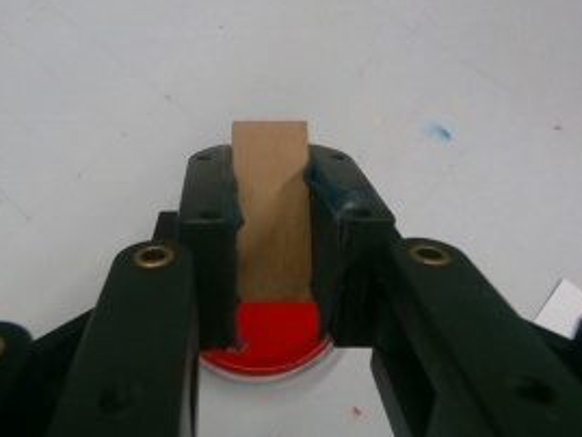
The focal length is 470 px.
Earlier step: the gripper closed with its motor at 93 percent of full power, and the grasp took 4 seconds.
From this vantage point, how far off is pixel <438, 381> in mm? -> 63 mm.
Guess how far the small plain wooden block at pixel <273, 202> is from the lens. In mm, please. -> 101 mm.
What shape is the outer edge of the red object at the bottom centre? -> Its visible edge is rounded, like part of a circle.
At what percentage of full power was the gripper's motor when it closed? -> The motor was at 93 percent of full power.
nearer the camera? pixel <29, 269> or pixel <399, 386> -> Pixel <399, 386>.
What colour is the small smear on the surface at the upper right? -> Blue
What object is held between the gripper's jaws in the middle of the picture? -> It is a plain wooden block.
